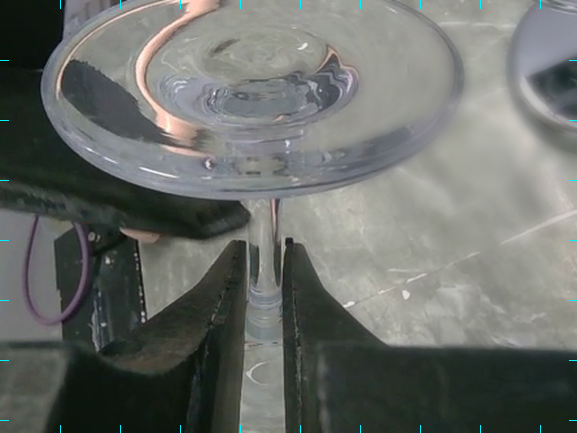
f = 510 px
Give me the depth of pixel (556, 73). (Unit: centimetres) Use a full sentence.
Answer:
Along the camera's viewing axis, pixel (556, 73) is 34.8 cm out.
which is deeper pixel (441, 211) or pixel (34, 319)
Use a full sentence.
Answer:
Of the pair pixel (441, 211) and pixel (34, 319), the one farther out is pixel (34, 319).
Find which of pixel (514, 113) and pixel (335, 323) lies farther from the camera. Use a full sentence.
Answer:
Comparing pixel (335, 323) and pixel (514, 113), the more distant object is pixel (514, 113).
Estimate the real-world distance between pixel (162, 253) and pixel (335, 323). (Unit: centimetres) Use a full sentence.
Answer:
The straight-line distance between pixel (162, 253) and pixel (335, 323) is 45.8 cm.
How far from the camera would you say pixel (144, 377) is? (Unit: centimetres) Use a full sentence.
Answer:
The distance between the camera and pixel (144, 377) comes out to 4.4 cm.
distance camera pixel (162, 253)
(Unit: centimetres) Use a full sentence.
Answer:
Looking through the camera, pixel (162, 253) is about 52.5 cm away.
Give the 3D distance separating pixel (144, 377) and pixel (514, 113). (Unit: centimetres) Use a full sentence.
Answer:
Measured point to point, pixel (144, 377) and pixel (514, 113) are 38.9 cm apart.
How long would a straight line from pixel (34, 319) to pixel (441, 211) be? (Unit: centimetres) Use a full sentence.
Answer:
A straight line from pixel (34, 319) to pixel (441, 211) would be 48.0 cm long.
